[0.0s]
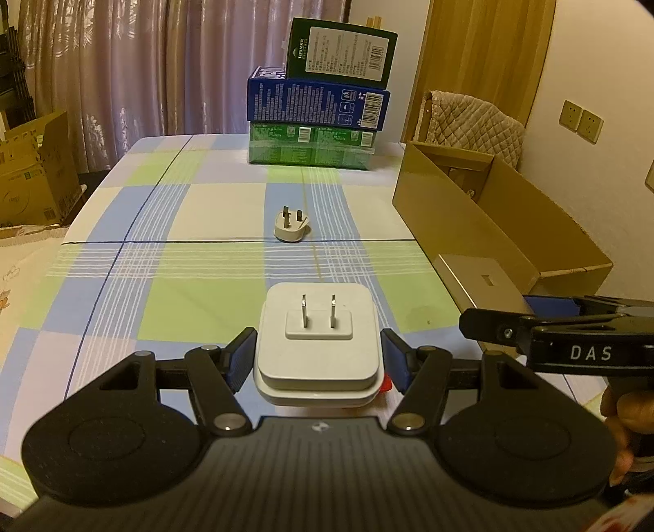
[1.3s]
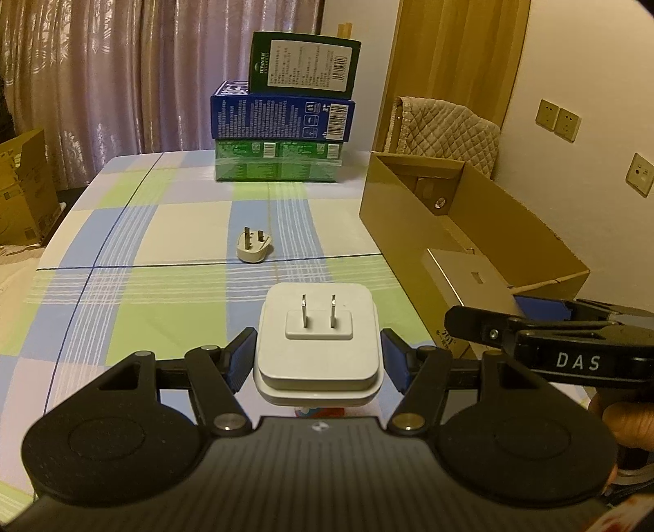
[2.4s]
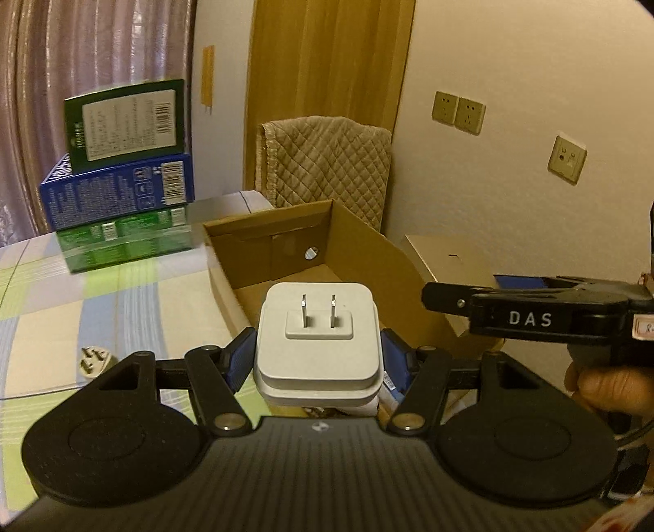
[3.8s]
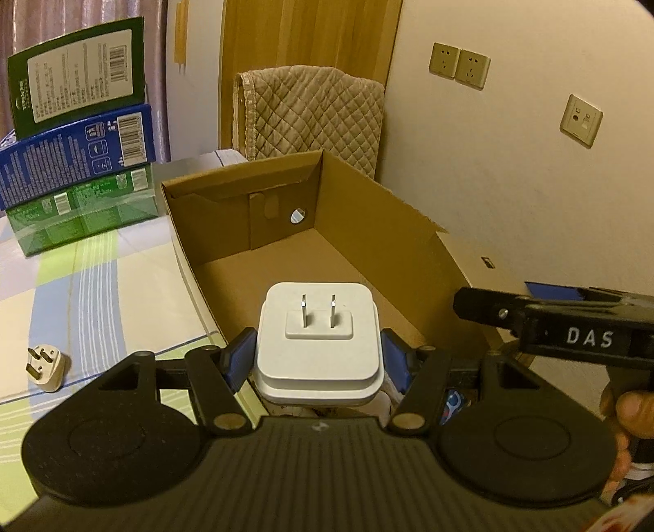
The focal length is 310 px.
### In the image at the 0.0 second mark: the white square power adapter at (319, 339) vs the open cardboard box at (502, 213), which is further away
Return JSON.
{"answer": "open cardboard box"}

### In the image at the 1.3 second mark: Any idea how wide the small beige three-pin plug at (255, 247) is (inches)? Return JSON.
{"answer_in": 1.9}

